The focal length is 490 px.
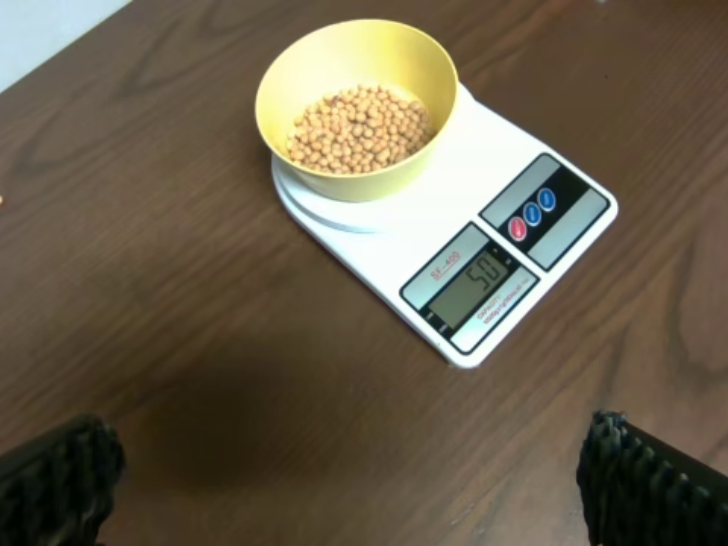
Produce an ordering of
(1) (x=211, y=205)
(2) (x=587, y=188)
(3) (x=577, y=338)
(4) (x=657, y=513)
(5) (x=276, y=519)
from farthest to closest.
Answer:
1. (1) (x=211, y=205)
2. (2) (x=587, y=188)
3. (3) (x=577, y=338)
4. (5) (x=276, y=519)
5. (4) (x=657, y=513)

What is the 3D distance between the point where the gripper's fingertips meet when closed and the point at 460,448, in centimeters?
19.6

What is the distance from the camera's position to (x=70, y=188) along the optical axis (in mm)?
383

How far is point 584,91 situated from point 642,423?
24.5 cm

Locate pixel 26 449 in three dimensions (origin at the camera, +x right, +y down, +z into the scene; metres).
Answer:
(-0.053, 0.028, 0.076)

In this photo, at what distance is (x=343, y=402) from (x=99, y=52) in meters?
0.404

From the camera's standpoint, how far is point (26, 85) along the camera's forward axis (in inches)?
17.44

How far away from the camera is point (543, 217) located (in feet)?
1.022

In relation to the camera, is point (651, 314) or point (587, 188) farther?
point (587, 188)

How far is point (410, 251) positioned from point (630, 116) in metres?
0.203

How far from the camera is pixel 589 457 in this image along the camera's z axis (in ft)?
0.311

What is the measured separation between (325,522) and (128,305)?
0.631 ft

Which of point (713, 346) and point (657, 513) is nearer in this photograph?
point (657, 513)

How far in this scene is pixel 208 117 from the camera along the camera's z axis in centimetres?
40.3

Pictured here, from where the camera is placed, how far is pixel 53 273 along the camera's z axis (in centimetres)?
34.9

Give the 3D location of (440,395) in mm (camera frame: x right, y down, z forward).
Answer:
(44, 71, 286)

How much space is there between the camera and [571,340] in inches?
11.55

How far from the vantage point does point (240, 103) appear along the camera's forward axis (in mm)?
406

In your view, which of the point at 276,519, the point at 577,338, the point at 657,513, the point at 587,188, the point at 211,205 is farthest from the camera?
the point at 211,205

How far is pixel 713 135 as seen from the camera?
13.69 inches

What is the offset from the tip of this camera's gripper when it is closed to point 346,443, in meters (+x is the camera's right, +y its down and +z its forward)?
(-0.007, 0.063, 0.184)

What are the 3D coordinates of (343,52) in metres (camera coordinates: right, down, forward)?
(-0.014, -0.144, 0.321)

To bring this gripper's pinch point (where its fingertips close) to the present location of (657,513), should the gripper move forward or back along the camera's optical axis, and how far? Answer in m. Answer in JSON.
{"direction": "back", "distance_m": 0.021}

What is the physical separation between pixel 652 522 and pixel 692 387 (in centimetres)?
24.4

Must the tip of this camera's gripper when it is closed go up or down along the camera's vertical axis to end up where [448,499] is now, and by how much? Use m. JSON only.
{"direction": "down", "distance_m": 0.087}

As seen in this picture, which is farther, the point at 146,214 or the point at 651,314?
the point at 146,214

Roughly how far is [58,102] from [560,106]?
0.424m
